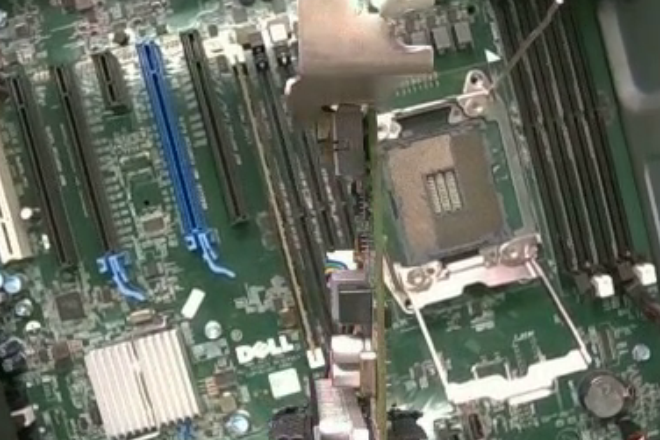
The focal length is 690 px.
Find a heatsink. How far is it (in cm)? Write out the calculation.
Position in the image: (141, 381)
Edges: (96, 396), (187, 371)
Apparent size = sqrt((187 - 96)^2 + (396 - 371)^2) = 94 px
Physical size: about 4.3 cm
Depth = focal length * physical size / apparent size = 690 * 4.3 / 94 = 31.6 cm
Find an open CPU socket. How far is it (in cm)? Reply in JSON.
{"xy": [448, 176], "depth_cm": 32.3}
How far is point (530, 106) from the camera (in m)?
0.321
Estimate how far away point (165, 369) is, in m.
0.314
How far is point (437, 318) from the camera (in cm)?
32.6
